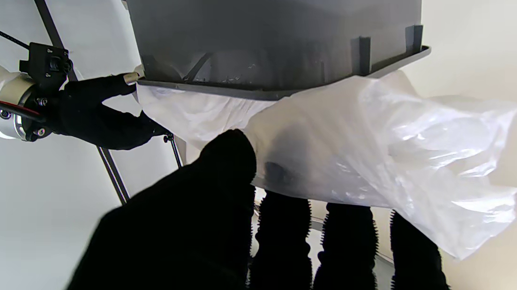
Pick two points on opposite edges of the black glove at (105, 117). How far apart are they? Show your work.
True size: about 7.9 cm
Opposite edges: (100, 77), (110, 149)
Size in pixels = sqrt((110 - 100)^2 + (149 - 77)^2) = 73 px
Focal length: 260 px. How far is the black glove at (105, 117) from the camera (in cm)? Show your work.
Depth = focal length * true size / size in pixels = 260 * 7.9 / 73 = 28.1 cm
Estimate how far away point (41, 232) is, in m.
1.024
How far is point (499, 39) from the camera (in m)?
0.291
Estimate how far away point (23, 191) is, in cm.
94.6
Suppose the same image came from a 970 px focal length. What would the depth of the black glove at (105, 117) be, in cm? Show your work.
Depth = focal length * true size / size in pixels = 970 * 7.9 / 73 = 105.0 cm
